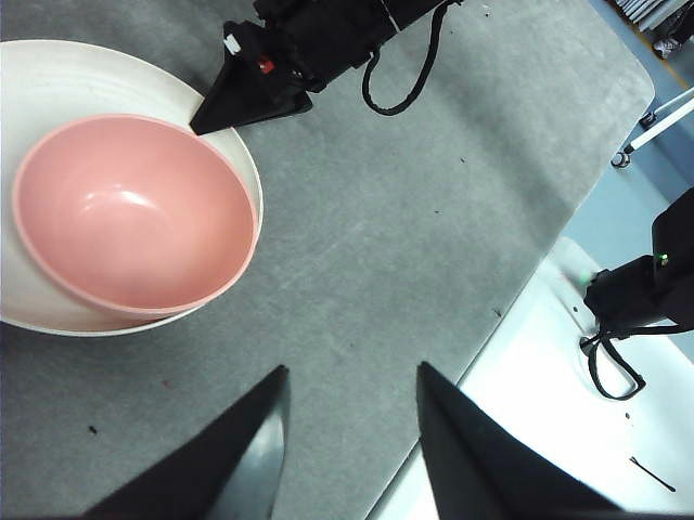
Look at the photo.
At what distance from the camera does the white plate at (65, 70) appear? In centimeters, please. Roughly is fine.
About 30 centimeters from the camera.
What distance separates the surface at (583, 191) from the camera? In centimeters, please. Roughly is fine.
That's 59 centimeters.
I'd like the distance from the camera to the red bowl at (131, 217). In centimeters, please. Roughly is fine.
32 centimeters.
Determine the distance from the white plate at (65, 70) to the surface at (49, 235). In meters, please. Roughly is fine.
approx 0.10 meters
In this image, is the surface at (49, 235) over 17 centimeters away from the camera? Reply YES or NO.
YES.
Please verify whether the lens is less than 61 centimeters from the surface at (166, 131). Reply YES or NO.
YES.
